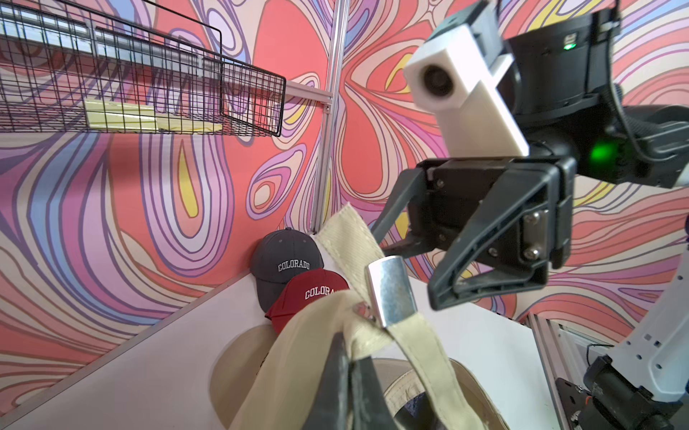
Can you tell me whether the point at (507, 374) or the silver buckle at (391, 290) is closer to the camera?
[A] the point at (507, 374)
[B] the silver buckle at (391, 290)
[B] the silver buckle at (391, 290)
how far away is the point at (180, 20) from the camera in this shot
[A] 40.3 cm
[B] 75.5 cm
[A] 40.3 cm
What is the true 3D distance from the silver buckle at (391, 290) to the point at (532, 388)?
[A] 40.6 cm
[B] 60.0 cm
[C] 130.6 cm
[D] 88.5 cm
[B] 60.0 cm
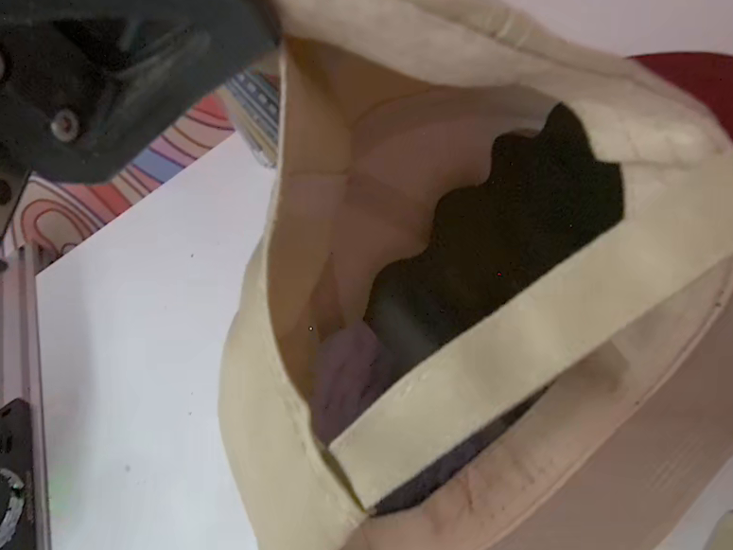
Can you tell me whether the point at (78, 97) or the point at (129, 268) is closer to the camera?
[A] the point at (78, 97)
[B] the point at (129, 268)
[A] the point at (78, 97)
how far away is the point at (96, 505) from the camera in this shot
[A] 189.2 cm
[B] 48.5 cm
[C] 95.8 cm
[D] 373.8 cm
[B] 48.5 cm
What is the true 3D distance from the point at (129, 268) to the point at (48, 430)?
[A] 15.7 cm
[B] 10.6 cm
[A] 15.7 cm
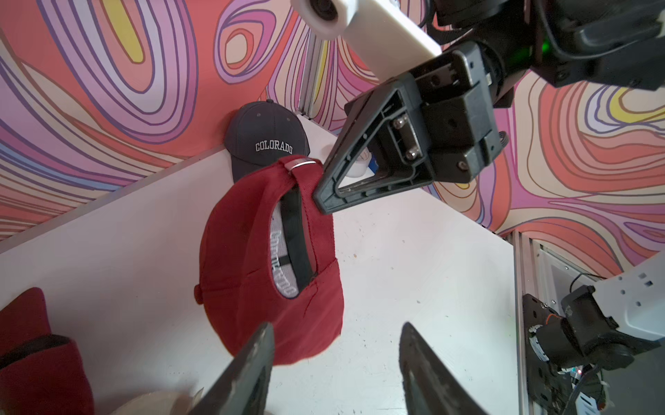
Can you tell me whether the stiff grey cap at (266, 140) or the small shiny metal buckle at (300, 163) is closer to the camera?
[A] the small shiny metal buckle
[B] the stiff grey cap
[A] the small shiny metal buckle
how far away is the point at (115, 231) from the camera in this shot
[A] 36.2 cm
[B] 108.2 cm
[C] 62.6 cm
[A] 36.2 cm
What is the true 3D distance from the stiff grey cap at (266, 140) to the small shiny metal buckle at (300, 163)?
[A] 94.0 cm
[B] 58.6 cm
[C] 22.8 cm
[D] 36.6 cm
[D] 36.6 cm
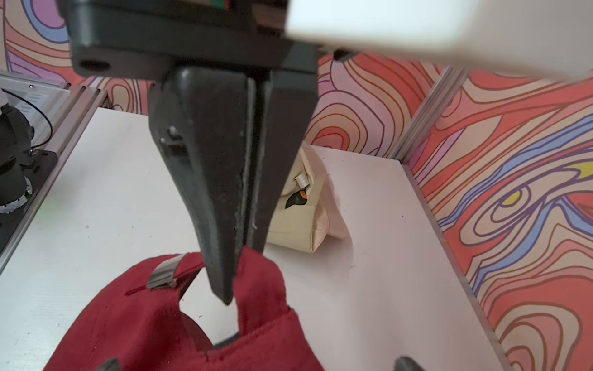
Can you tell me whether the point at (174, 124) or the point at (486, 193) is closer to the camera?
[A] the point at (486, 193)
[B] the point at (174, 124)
[B] the point at (174, 124)
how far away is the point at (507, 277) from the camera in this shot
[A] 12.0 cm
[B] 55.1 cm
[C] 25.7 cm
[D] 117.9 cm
[B] 55.1 cm
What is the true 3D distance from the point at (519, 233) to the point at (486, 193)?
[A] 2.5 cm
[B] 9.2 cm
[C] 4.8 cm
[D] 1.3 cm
[B] 9.2 cm
